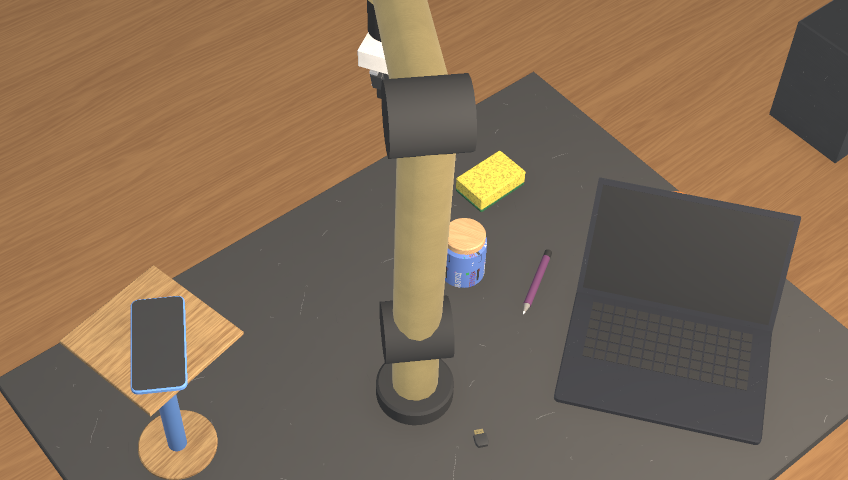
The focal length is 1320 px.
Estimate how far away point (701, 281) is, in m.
2.156
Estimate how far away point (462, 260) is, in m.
2.154
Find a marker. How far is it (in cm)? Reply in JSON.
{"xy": [537, 280], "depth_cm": 221.5}
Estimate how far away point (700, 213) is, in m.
2.122
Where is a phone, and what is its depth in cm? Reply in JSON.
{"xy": [158, 345], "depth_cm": 177.1}
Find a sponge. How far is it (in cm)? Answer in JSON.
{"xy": [490, 181], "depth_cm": 232.5}
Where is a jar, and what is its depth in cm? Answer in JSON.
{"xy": [465, 253], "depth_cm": 214.5}
